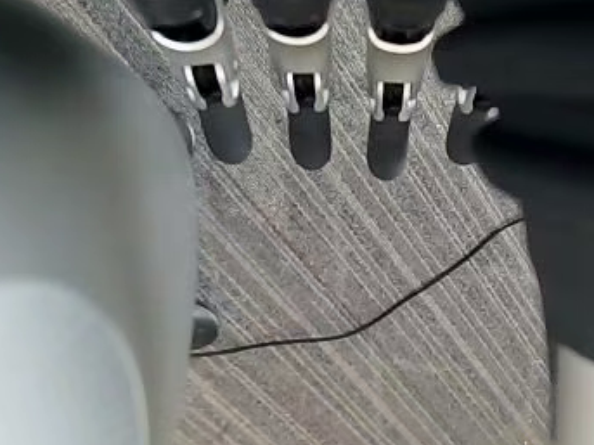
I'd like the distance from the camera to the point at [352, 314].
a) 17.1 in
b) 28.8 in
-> b)
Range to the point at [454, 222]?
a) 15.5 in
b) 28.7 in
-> b)
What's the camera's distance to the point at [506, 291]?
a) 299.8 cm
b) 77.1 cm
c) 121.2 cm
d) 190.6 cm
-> b)
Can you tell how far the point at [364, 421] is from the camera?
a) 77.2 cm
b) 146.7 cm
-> a)
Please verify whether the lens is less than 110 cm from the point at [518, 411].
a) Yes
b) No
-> a)
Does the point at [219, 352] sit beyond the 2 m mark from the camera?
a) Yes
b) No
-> b)
